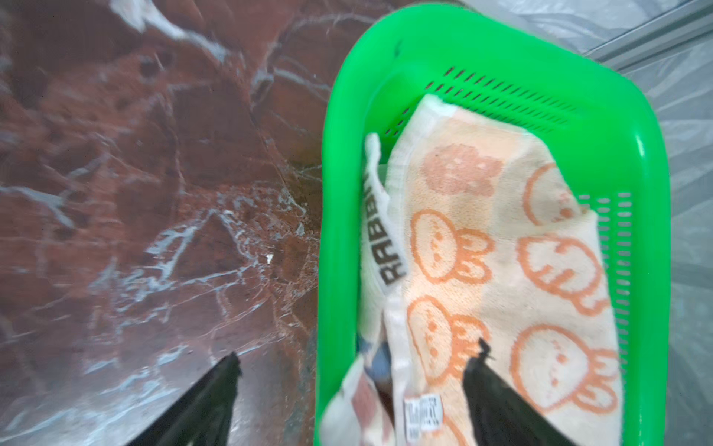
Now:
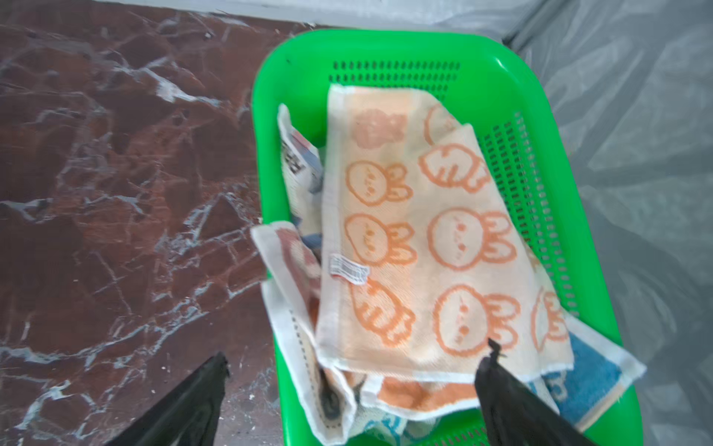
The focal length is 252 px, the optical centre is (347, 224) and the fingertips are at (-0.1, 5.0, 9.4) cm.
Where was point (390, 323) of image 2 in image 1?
out of view
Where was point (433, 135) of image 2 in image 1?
[536, 206]
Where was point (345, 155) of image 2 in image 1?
[410, 197]
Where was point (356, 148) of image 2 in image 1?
[424, 188]
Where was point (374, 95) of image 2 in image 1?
[475, 126]
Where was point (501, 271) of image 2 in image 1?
[592, 422]
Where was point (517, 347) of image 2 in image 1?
out of view
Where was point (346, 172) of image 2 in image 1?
[411, 227]
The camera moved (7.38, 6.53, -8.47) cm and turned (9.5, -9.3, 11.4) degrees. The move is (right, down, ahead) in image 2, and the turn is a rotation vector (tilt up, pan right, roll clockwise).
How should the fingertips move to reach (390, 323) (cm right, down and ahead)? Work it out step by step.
Match in image 1: out of view, so can't triangulate
Depth ≈ 18.9 cm
Right of the camera ≈ 3.2 cm
Down from the camera ≈ 6.9 cm
From the fingertips = (right, down, depth) - fingertips = (3.2, 6.9, 18.9) - (-0.1, 5.0, 9.4) = (3.3, 1.9, 9.5) cm
Between the fingers? no
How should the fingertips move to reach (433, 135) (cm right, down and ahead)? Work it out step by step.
Match in image 1: (536, 206)
Lens distortion: small
With the camera's turn undone = (536, 206) rotated by (-9.5, 9.3, -11.4) degrees = (602, 201)
Shift in x = 602 - 433 = 169 px
Pixels from centre = 602 - 347 = 255 px
Depth = (focal length · move right - pixels from centre · move ahead) / shift = (252 · 7.38 - 255 · (-8.47)) / 169 = (1859.76 - (-2159.85)) / 169 = 4019.61 / 169 = 23.8 cm
Right of the camera ≈ 8.1 cm
Down from the camera ≈ -7.9 cm
From the fingertips = (right, down, depth) - fingertips = (8.1, -7.9, 23.8) - (-0.1, 5.0, 9.4) = (8.2, -12.9, 14.4) cm
Between the fingers? no
